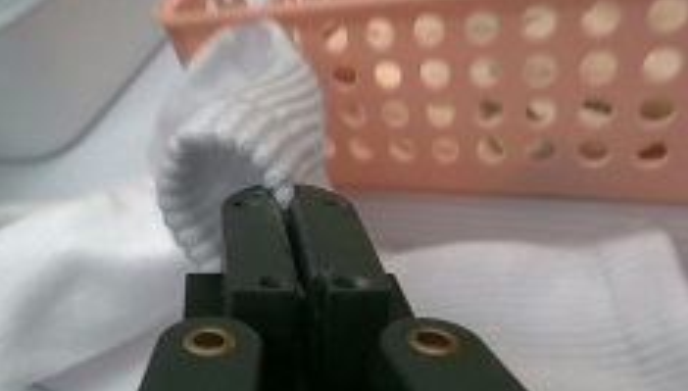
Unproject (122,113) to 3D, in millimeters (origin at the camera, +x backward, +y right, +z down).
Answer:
(-347, -125, -47)

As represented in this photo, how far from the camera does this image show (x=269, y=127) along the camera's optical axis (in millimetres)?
144

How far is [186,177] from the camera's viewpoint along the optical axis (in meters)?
0.151

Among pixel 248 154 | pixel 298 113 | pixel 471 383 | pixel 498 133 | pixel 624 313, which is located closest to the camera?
pixel 471 383

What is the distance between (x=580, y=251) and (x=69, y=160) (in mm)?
245

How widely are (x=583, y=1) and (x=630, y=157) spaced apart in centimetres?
5.5

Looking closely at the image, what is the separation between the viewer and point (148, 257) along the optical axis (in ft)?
0.626

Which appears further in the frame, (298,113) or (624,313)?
(624,313)

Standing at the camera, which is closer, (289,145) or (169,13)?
(289,145)

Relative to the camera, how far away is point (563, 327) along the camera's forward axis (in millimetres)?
188

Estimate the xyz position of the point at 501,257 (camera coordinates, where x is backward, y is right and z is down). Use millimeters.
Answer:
(-202, 46, 19)

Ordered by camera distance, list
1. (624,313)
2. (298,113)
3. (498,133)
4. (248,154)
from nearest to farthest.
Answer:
(248,154), (298,113), (624,313), (498,133)

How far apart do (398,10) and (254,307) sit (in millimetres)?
138

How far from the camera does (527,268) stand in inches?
7.85

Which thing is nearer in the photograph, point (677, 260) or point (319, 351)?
point (319, 351)

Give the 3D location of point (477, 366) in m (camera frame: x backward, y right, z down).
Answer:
(-0.069, 0.013, 0.018)

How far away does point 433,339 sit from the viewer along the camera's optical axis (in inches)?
2.93

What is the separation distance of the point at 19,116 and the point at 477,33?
229mm

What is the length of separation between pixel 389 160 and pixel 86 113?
0.185 meters

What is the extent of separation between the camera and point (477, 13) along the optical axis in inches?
7.46

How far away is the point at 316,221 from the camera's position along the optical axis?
0.312ft

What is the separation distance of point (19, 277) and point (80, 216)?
2.7cm

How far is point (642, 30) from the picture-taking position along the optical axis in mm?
182
